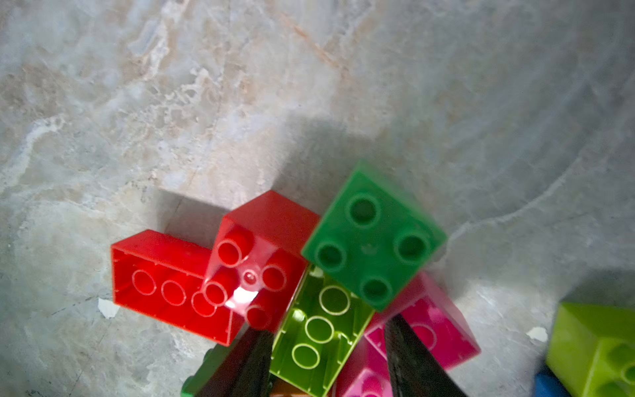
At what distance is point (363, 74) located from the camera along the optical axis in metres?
0.096

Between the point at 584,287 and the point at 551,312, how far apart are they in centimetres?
1.7

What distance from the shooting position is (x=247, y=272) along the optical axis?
0.086 m

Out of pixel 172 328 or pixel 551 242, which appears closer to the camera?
pixel 551 242

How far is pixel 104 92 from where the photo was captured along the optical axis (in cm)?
11.7

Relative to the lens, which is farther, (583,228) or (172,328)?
(172,328)

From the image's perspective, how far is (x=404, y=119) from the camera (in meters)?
0.097

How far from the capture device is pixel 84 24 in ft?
0.363

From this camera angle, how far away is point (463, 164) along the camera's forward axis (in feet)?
0.320

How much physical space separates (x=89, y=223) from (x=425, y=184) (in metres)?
0.192

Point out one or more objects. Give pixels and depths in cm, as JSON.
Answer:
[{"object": "lime brick", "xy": [311, 351], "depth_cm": 8.8}, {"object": "dark green brick", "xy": [374, 237], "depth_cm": 6.4}, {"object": "square red brick", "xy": [258, 261], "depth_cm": 8.4}, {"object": "long red brick", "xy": [162, 274], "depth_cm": 10.9}, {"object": "pink brick", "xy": [429, 330], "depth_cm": 8.6}]

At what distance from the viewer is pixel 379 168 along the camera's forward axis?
10.2 cm

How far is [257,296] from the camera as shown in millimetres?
84

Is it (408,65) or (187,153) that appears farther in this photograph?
(187,153)

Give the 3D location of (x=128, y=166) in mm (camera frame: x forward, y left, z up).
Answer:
(124, 109, 16)

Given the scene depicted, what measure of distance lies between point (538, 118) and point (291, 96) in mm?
104

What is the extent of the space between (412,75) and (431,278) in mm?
86

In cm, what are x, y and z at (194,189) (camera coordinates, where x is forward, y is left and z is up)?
(11.9, 6.9, 0.3)
